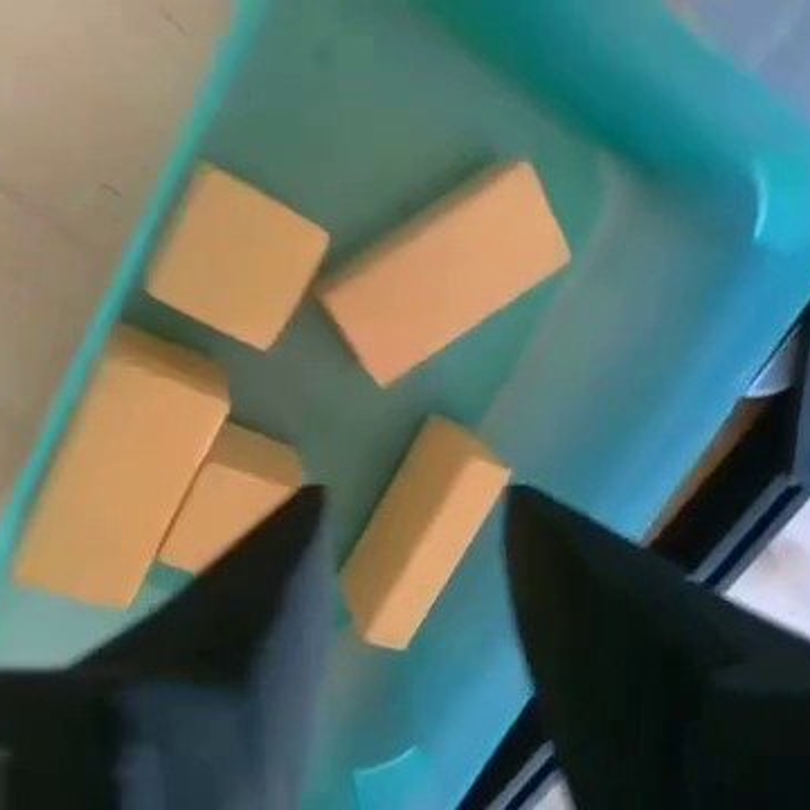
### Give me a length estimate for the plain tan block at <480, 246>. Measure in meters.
0.060 m.

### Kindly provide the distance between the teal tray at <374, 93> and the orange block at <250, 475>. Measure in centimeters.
9.7 cm.

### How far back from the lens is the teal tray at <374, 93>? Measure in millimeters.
177 mm.

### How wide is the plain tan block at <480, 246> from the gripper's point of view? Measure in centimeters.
3.1 cm.

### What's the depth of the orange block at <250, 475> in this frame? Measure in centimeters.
17.0 cm.

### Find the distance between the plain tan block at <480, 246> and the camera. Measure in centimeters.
17.9 cm.

